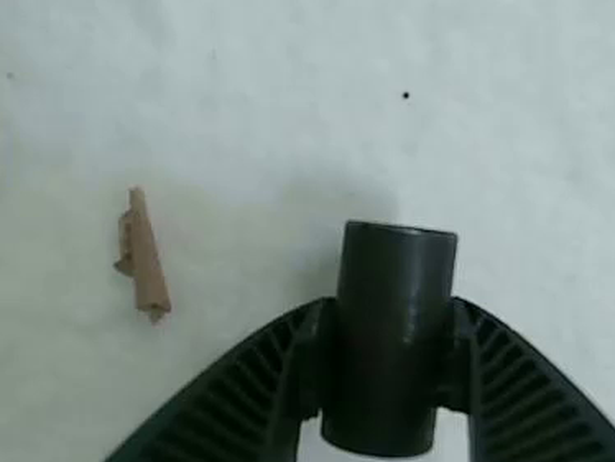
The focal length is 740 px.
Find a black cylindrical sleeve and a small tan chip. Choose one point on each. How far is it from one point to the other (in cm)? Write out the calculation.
Black cylindrical sleeve: pixel (397, 268), depth ≈ 11.3 cm
Small tan chip: pixel (145, 257), depth ≈ 12.5 cm
Difference across the image ≈ 4.2 cm
Depth difference = 12.5 - 11.3 = 1.2 cm
Distance = √(difference across the image² + depth difference²) = √(4.2² + 1.2²) = 4.4 cm
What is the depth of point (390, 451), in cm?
11.5
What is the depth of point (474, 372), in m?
0.10
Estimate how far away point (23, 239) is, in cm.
12.4
